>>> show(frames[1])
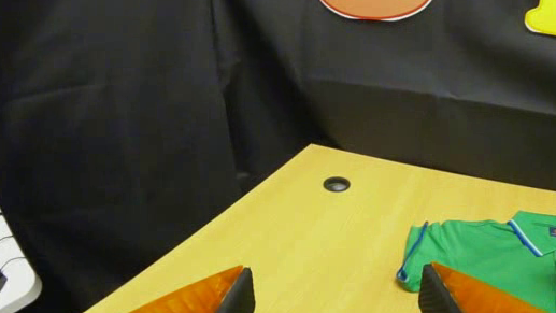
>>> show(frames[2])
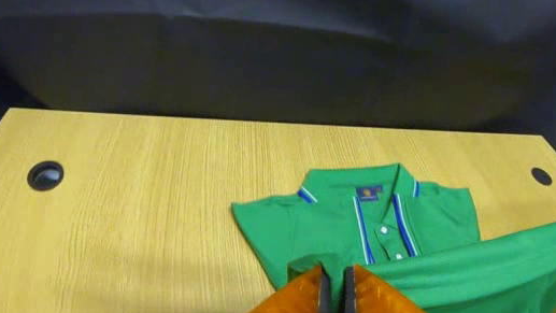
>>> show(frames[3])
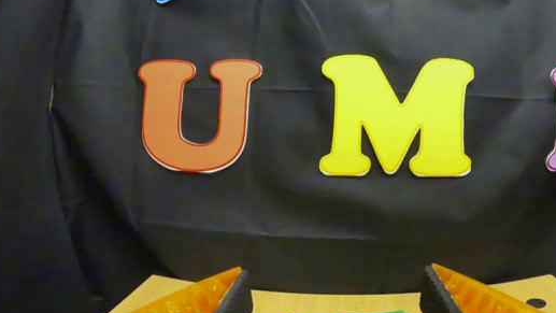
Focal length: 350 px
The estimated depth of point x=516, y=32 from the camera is 0.622 m.
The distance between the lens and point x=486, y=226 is 0.678 m.
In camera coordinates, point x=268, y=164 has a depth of 0.743 m.
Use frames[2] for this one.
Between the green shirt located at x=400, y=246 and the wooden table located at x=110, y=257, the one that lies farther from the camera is the green shirt.
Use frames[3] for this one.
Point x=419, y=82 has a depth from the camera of 0.666 m.
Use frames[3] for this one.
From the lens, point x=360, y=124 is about 0.699 m away.
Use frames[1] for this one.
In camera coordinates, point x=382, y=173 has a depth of 0.658 m.
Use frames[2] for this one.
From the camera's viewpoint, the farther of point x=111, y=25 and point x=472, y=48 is point x=472, y=48.
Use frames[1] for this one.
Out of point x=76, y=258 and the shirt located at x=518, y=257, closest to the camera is the shirt located at x=518, y=257.
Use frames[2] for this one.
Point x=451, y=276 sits 0.177 m from the camera.
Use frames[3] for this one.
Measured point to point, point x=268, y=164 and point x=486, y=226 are 0.530 m apart.
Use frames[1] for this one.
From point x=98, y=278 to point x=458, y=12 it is 1.033 m.
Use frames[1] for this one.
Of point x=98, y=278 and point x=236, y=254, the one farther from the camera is point x=98, y=278.
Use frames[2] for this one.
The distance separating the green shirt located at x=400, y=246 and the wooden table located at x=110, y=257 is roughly 0.327 m.
